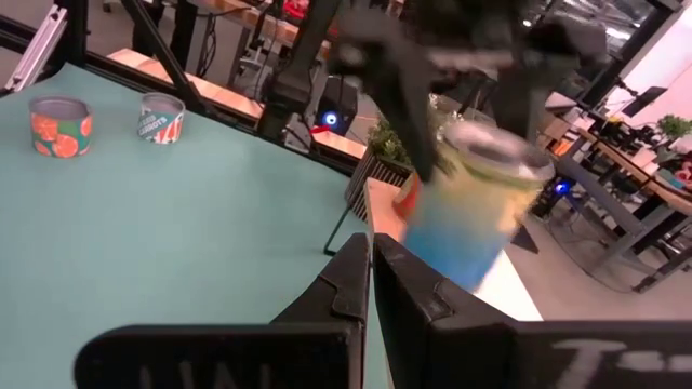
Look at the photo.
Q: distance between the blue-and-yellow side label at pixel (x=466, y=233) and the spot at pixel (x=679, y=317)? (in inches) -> I get 153.3 in.
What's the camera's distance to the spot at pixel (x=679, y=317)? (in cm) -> It's 286.2 cm away.
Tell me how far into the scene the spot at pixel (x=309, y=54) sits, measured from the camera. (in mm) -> That's 586 mm.
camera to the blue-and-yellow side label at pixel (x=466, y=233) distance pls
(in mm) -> About 219 mm from the camera.
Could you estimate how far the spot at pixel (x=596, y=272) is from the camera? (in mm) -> Roughly 2837 mm from the viewpoint.
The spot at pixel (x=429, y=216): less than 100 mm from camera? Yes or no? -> no
